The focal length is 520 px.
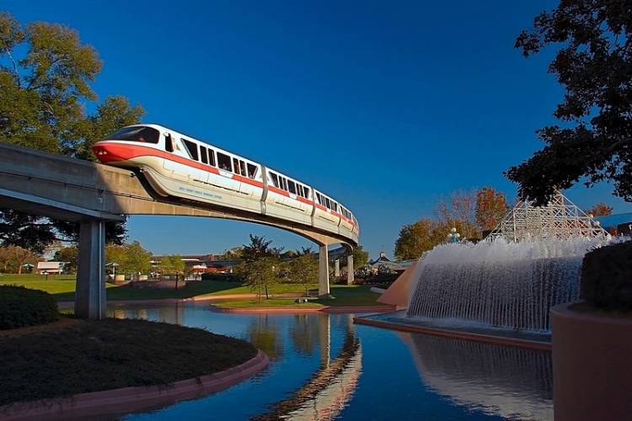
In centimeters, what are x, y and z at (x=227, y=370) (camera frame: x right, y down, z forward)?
(-190, 345, 1119)

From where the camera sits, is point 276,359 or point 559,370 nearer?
point 559,370

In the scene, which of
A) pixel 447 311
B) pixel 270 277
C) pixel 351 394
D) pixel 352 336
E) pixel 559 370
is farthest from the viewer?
pixel 270 277

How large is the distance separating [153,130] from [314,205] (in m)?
18.4

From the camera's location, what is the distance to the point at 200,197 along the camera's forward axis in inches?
931

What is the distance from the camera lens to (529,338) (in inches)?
606

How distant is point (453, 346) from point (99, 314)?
11661mm

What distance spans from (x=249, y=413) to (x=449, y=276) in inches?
643

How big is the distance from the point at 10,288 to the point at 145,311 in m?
18.2

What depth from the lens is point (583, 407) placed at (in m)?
5.18

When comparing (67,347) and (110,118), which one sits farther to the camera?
(110,118)

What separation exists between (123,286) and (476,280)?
45495 millimetres

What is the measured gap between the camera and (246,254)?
38.4 metres

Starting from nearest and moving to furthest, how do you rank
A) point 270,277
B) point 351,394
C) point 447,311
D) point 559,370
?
point 559,370
point 351,394
point 447,311
point 270,277

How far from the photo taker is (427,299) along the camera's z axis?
23.9m

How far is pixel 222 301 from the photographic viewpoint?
4175cm

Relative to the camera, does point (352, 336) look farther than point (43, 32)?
No

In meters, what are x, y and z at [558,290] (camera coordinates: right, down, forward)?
(8.42, 2.80, 18.00)

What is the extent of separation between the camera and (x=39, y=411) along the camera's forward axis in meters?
7.93

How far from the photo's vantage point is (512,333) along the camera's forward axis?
1703 cm

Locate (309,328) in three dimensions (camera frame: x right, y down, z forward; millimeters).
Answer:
(-259, 4857, 21250)

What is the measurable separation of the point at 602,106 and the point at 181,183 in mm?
17624

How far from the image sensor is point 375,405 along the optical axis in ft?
29.1
